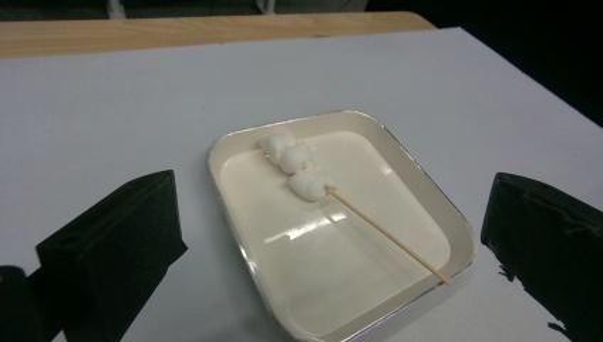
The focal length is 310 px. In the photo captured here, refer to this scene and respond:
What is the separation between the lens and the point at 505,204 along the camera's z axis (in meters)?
0.079

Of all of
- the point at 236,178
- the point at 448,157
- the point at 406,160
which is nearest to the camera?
the point at 236,178

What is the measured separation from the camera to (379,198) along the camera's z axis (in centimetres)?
23.4

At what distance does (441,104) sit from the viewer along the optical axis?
0.338 m

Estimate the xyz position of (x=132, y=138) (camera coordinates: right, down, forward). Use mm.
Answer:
(-123, -24, 224)

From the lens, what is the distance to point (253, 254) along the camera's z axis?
18.6cm

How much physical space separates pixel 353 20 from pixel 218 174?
0.365 meters

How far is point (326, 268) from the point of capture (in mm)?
190

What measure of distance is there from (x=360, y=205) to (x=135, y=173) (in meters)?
0.158

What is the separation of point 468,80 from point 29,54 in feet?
1.558

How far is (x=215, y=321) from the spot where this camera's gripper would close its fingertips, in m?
0.101

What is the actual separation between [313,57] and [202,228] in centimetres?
23.7

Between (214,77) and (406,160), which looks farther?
(214,77)

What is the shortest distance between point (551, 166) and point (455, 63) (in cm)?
17.8

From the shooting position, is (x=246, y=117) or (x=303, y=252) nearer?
(x=303, y=252)

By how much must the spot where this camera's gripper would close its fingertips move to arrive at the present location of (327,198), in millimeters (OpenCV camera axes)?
(9, 12, 110)

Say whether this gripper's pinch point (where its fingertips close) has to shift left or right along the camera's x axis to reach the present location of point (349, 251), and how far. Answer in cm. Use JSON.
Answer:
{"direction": "right", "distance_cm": 2.1}

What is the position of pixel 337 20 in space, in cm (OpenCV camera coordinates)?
(5.3, -22.2, 45.4)

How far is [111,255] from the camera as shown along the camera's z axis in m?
0.060

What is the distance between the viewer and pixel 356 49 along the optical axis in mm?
379

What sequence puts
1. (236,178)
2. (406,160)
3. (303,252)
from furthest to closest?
(406,160) > (236,178) > (303,252)

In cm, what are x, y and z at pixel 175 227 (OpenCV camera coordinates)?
(-3.4, 1.5, 8.3)

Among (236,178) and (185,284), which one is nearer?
(185,284)

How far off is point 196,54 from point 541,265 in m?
0.314

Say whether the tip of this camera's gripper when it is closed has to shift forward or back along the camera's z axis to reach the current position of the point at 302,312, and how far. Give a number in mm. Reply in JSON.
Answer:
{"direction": "forward", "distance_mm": 57}

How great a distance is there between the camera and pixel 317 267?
190 millimetres

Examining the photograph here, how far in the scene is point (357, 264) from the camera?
0.644 feet
